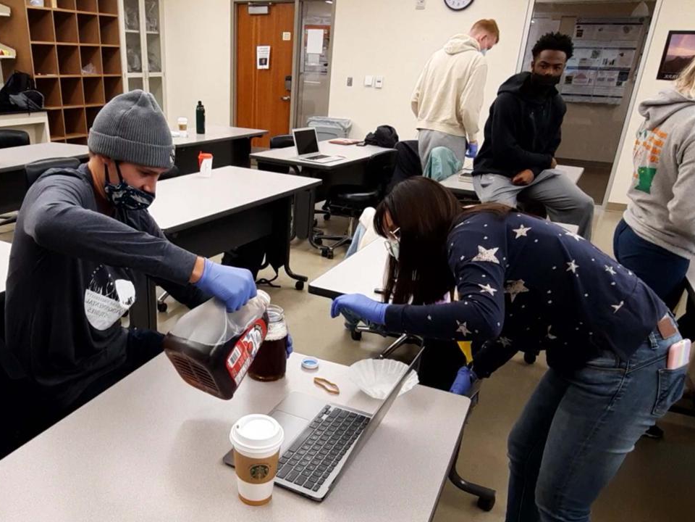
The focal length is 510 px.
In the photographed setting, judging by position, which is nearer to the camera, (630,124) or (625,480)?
(625,480)

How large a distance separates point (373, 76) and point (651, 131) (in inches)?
200

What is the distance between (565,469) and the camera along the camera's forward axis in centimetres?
113

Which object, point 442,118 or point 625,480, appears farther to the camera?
point 442,118

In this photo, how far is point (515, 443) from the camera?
1.35 metres

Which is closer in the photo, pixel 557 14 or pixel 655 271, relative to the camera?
pixel 655 271

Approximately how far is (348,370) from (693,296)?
51.2 inches

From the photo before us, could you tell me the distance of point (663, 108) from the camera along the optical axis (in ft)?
5.19

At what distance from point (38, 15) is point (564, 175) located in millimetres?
5870

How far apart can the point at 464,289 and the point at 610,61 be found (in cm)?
627

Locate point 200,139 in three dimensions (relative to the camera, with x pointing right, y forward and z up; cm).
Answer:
(-126, 451, 105)

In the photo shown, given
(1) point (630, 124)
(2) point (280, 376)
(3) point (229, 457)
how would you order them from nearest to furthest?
(3) point (229, 457)
(2) point (280, 376)
(1) point (630, 124)

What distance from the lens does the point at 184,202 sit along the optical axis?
254 centimetres

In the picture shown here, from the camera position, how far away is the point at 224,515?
812mm

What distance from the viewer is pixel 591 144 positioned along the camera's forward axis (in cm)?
651

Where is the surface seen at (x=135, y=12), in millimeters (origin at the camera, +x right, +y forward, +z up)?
(-2736, 6840, 3220)

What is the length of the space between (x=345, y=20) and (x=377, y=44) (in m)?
0.50

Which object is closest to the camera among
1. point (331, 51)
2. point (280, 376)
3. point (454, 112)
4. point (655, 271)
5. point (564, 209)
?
point (280, 376)

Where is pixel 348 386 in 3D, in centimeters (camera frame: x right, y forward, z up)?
(0, 117, -29)

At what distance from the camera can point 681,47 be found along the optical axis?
16.3ft

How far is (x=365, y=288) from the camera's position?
5.77 feet

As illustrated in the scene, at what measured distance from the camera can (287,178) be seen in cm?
326

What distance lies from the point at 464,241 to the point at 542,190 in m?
2.13
